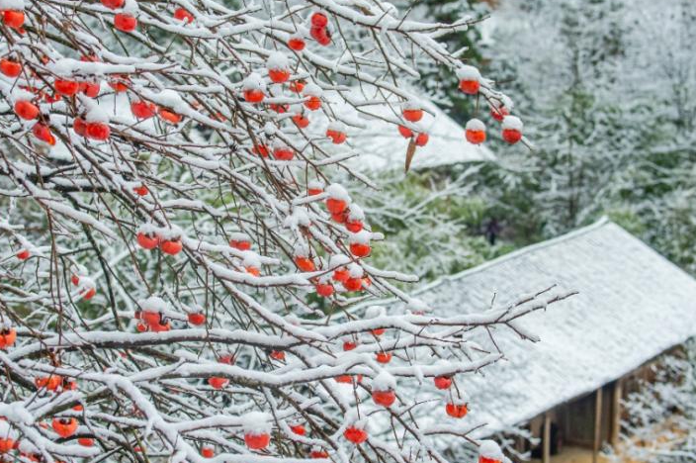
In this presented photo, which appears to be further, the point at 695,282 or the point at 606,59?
the point at 606,59

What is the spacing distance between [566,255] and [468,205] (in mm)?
1739

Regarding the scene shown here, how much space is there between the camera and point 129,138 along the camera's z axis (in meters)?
2.54

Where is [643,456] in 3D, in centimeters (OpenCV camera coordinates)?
(375, 287, 1157)

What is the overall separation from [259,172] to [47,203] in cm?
143

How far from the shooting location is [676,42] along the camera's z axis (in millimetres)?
18962

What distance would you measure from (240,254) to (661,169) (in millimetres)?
16144

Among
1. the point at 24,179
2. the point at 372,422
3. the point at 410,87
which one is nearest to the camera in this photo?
the point at 24,179

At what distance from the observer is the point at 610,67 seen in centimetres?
1925

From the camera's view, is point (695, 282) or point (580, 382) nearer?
point (580, 382)

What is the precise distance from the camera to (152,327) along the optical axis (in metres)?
2.74

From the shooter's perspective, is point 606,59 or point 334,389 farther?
point 606,59

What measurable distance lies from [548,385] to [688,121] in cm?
937

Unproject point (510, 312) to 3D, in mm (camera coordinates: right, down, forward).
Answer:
(477, 237, 2639)

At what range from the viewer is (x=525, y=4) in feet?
73.4

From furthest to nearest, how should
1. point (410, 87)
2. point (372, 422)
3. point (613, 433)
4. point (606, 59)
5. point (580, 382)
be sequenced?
point (606, 59)
point (613, 433)
point (580, 382)
point (410, 87)
point (372, 422)

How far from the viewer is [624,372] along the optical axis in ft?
39.6

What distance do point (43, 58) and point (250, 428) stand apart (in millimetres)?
1191

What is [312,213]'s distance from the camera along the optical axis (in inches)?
114

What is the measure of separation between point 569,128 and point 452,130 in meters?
3.09

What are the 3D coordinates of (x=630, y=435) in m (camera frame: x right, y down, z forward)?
(4.29, 3.11, 13.80)

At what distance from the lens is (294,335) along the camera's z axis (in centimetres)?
243

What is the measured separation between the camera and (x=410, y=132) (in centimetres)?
277
